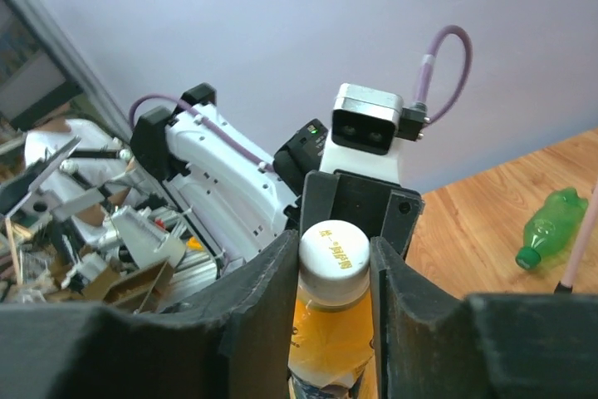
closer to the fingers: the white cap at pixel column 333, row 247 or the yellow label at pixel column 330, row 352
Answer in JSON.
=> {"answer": "white cap"}
